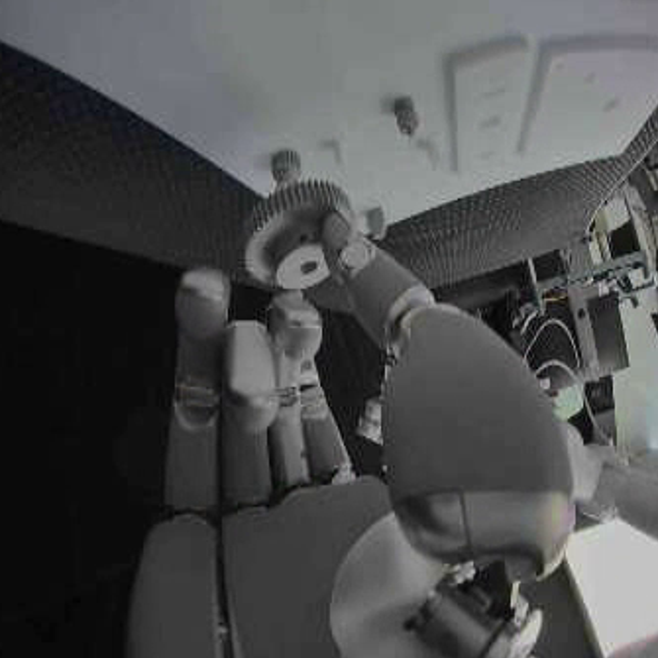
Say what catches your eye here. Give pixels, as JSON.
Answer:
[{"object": "small gear", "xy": [295, 236]}]

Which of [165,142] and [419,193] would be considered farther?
[419,193]

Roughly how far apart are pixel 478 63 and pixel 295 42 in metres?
0.10

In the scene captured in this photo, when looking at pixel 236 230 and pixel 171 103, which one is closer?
pixel 171 103

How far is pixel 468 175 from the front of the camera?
0.23 metres

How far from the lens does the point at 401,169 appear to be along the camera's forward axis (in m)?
0.21

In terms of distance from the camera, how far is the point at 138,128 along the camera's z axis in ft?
0.40

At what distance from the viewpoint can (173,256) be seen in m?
0.28

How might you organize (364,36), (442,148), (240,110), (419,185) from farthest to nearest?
(419,185), (442,148), (240,110), (364,36)

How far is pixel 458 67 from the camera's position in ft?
0.37

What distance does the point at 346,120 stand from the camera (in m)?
0.16

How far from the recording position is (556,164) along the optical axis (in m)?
0.20

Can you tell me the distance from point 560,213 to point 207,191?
496 mm

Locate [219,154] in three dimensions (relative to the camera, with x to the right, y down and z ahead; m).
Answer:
(-0.078, -0.096, 0.161)

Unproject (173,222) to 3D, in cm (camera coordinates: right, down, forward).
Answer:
(-14.9, -8.0, 22.3)

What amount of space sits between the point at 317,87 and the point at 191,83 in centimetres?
7.0

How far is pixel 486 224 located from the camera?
343 millimetres

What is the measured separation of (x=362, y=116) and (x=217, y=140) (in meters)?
0.10
